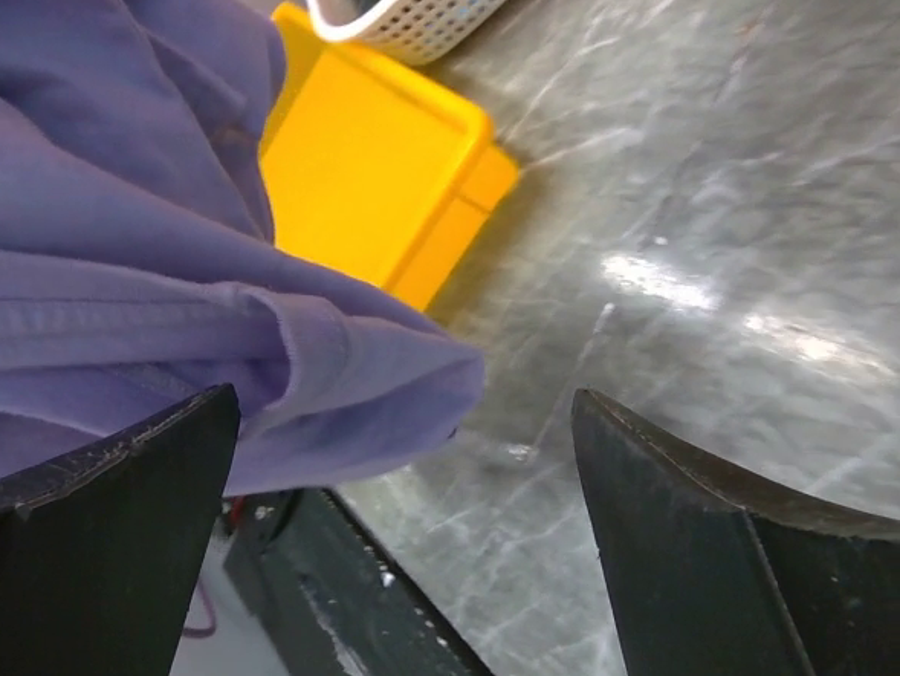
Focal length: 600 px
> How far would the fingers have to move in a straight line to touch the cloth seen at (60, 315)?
About 82mm
